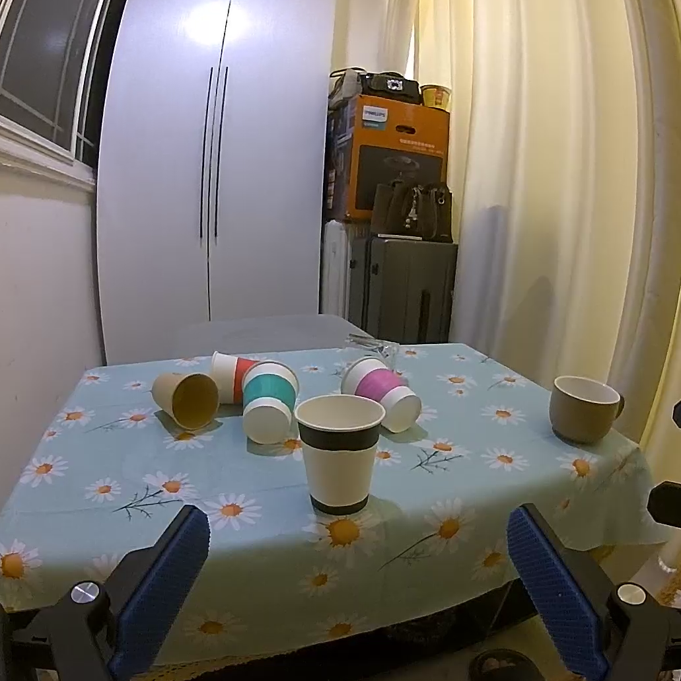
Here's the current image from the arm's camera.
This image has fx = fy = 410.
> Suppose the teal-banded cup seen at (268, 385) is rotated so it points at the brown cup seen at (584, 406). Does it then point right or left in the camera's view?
Right.
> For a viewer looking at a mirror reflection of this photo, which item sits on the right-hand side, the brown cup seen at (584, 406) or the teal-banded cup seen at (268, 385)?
The teal-banded cup.
